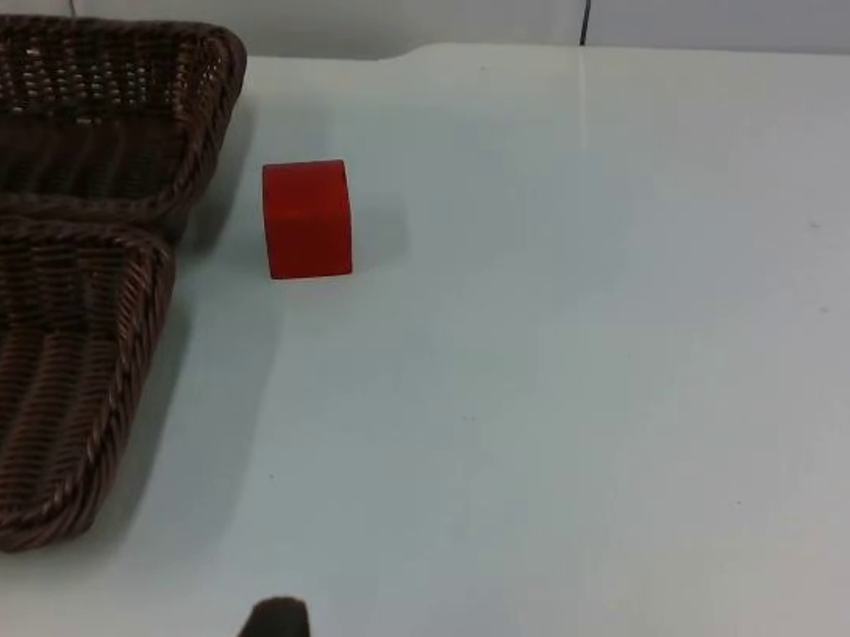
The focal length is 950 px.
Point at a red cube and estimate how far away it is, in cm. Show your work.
Position in the image: (307, 199)
Edge pixels: (303, 162), (310, 276)
Size in pixels = sqrt((310 - 303)^2 + (276 - 162)^2) = 114 px
Real size ≈ 6.6 cm
Depth = focal length * real size / size in pixels = 950 * 6.6 / 114 = 55.0 cm
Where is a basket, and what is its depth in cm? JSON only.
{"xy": [3, 334], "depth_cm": 53.3}
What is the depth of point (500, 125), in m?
0.669
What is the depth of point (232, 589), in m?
0.439
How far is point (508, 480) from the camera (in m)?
0.474
